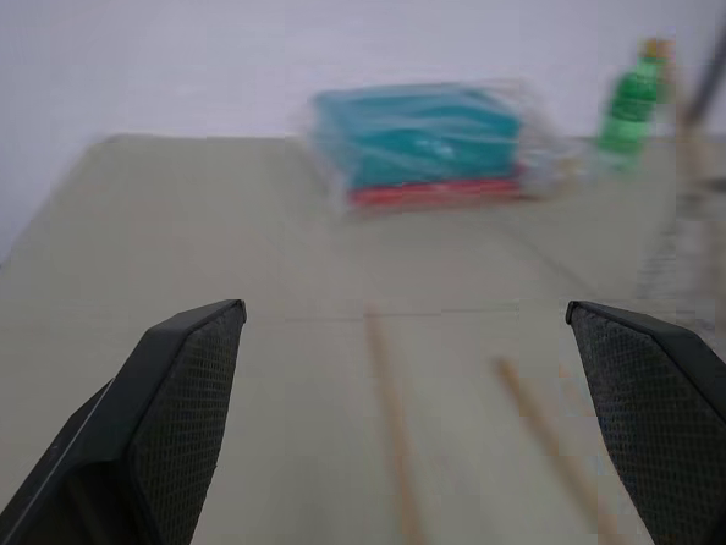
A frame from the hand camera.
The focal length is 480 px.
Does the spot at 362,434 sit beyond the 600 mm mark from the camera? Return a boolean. false
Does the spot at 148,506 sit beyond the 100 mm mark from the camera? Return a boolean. false
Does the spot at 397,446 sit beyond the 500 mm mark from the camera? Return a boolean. false
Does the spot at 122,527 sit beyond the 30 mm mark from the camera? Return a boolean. true
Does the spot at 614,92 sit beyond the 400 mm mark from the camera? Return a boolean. true
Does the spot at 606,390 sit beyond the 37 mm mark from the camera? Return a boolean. true
